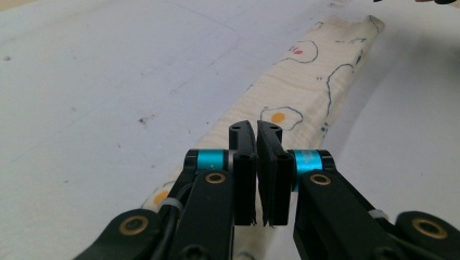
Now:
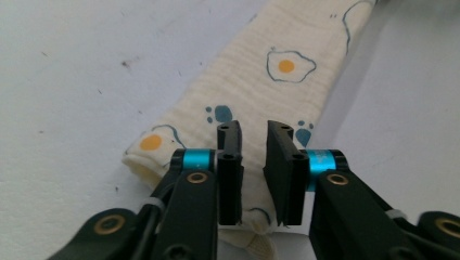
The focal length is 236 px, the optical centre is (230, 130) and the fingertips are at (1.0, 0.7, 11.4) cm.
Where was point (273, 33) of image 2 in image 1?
[266, 96]
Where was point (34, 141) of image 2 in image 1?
[60, 190]
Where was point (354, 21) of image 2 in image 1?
[336, 85]
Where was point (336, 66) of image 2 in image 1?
[318, 124]
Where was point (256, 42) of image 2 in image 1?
[250, 105]
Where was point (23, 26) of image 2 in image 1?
[58, 83]
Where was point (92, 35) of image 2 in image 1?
[115, 93]
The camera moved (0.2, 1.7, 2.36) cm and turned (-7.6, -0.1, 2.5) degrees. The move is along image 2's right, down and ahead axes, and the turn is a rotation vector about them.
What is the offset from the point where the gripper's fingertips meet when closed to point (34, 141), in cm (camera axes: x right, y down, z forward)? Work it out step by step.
Same point in image 1: (60, 190)
Lens distortion: small
With the camera's turn undone = (60, 190) rotated by (7.6, 0.1, -2.5) degrees = (67, 165)
Shift in x = 67 - 34 = 33 px
Pixels from centre = 67 - 230 = -163 px
Depth = (focal length × move right - pixels from centre × move ahead) / shift = (236 × 0.2 - (-163) × 2.36) / 33 = (47.2 - (-384.68)) / 33 = 431.88 / 33 = 13.1 cm
Right of the camera = (x - centre x) × depth / focal length = (34 - 230) × 13.1 / 236 = -10.9 cm
Down from the camera = (y - centre y) × depth / focal length = (141 - 130) × 13.1 / 236 = 0.6 cm
From the fingertips = (right, down, depth) - fingertips = (-10.9, 0.6, 13.1) - (1.0, 0.7, 11.4) = (-11.9, -0.1, 1.7) cm
Between the fingers? no
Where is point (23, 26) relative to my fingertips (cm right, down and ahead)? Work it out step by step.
Same point in image 1: (58, 83)
Lens distortion: small
With the camera's turn undone = (58, 83) rotated by (7.6, 0.1, -2.5) degrees = (50, 57)
Shift in y = 57 - 26 = 31 px
Pixels from centre = 57 - 130 = -73 px
Depth = (focal length × move down - pixels from centre × move ahead) / shift = (236 × 1.7 - (-73) × 2.36) / 31 = (401.2 - (-172.28)) / 31 = 573.48 / 31 = 18.5 cm
Right of the camera = (x - centre x) × depth / focal length = (23 - 230) × 18.5 / 236 = -16.2 cm
Down from the camera = (y - centre y) × depth / focal length = (26 - 130) × 18.5 / 236 = -8.2 cm
From the fingertips = (right, down, depth) - fingertips = (-16.2, -8.2, 18.5) - (1.0, 0.7, 11.4) = (-17.2, -8.9, 7.1) cm
Between the fingers? no
